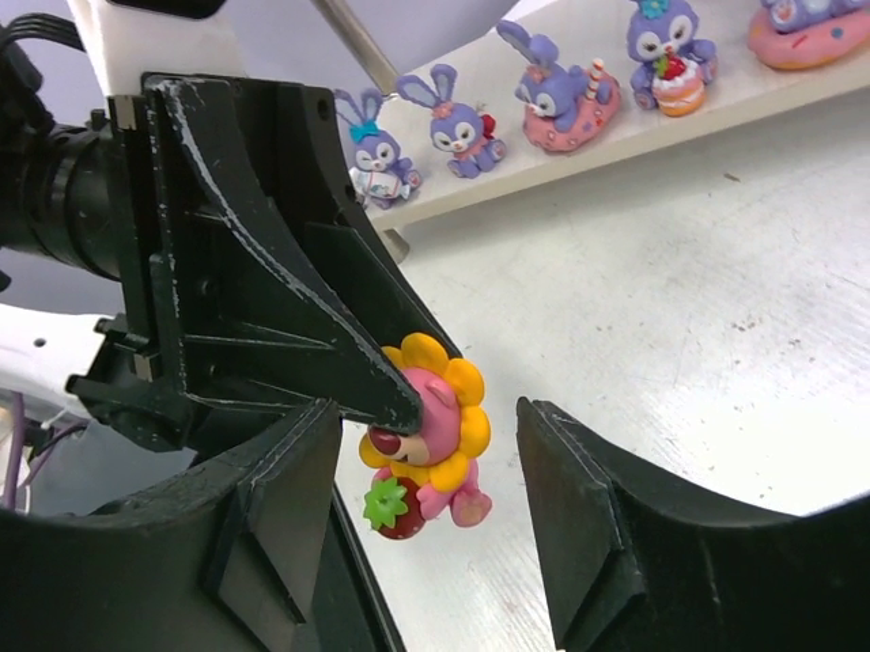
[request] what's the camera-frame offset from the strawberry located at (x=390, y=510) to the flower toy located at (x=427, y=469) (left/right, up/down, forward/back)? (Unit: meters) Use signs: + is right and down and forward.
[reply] [0.012, -0.013, 0.002]
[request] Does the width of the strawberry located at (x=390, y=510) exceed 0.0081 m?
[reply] yes
